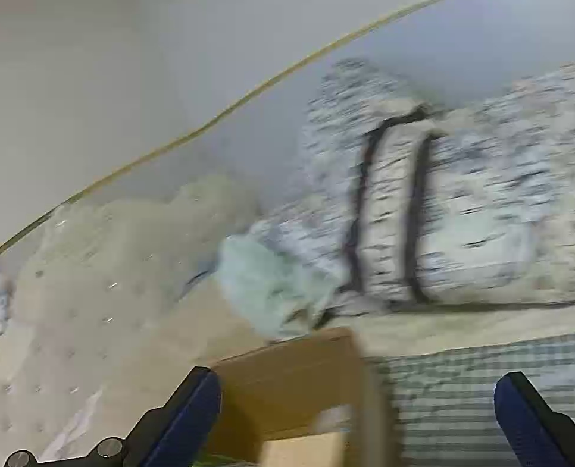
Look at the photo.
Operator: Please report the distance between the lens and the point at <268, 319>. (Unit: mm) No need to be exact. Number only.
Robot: 688
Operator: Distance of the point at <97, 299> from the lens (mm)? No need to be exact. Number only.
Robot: 1176
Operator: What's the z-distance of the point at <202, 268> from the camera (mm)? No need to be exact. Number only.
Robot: 1494
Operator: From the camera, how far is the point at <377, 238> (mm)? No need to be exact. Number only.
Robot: 541
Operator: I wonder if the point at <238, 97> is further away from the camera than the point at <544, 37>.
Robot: yes
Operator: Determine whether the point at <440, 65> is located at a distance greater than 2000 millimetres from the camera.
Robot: no
